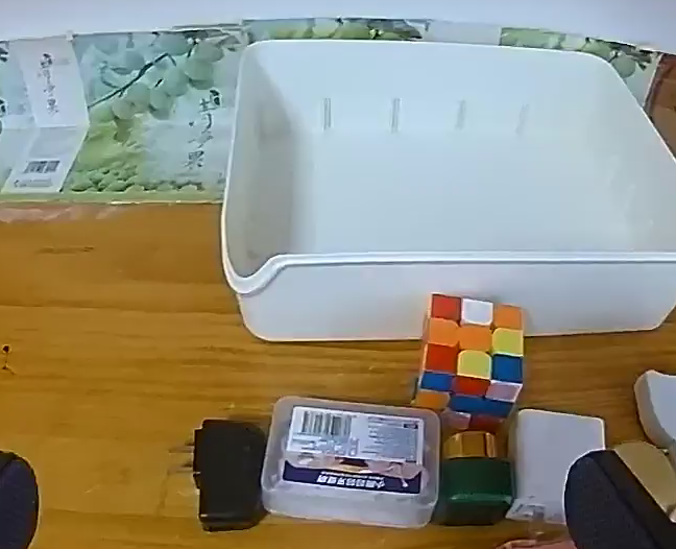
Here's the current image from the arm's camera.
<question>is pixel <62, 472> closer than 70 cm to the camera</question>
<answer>Yes</answer>
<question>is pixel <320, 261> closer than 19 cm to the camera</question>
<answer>No</answer>
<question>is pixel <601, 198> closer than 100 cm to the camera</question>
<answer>Yes</answer>
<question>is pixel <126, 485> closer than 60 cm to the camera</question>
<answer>Yes</answer>
